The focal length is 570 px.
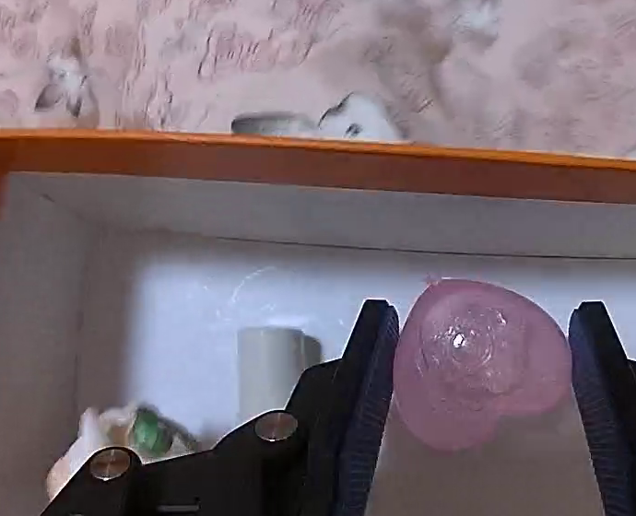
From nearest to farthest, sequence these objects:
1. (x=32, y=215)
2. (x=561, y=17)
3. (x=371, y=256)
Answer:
(x=32, y=215)
(x=371, y=256)
(x=561, y=17)

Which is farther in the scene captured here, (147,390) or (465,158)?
(147,390)

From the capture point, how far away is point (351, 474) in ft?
0.278

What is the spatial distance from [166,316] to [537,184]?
108 mm

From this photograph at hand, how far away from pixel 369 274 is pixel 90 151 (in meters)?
0.080

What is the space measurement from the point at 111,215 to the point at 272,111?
10.2cm

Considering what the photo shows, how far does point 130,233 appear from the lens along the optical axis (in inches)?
6.40

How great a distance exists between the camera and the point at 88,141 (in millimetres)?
106

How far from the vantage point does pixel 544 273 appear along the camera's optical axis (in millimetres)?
149

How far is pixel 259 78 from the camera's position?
242 millimetres

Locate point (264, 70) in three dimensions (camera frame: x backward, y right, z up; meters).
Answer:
(-0.243, -0.026, 0.081)

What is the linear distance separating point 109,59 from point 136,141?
250mm

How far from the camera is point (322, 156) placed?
0.332 feet

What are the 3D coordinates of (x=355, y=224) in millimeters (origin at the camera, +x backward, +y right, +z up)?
(-133, 9, 8)

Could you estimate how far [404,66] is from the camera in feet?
0.851

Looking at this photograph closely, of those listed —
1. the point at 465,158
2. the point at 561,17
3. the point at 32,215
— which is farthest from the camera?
the point at 561,17

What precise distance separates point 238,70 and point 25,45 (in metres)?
0.297

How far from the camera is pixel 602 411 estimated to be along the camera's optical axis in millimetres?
86

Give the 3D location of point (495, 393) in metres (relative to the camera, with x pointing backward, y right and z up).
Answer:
(-0.121, 0.038, -0.031)

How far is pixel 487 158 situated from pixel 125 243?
11.1 centimetres

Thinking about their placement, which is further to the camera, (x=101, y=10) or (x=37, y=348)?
(x=101, y=10)

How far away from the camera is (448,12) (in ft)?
1.444

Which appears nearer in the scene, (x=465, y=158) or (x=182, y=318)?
(x=465, y=158)
